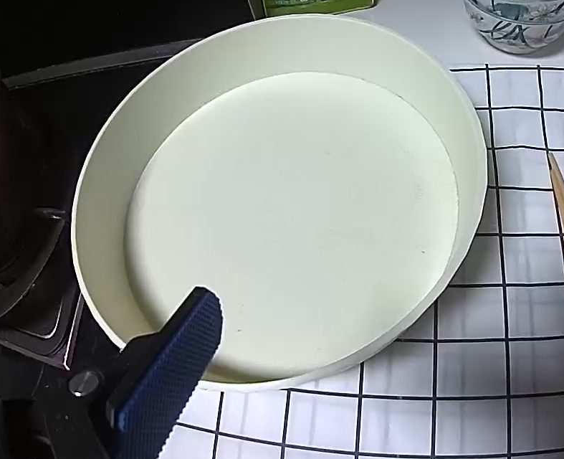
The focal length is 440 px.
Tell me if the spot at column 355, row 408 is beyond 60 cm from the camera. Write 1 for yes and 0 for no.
0
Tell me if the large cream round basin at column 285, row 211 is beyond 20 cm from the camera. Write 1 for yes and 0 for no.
1
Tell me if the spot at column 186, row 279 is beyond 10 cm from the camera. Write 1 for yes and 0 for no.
1
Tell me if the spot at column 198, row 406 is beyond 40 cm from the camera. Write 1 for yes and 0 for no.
0
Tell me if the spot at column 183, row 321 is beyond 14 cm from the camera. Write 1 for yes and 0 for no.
0
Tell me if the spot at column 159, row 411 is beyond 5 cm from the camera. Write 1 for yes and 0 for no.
1
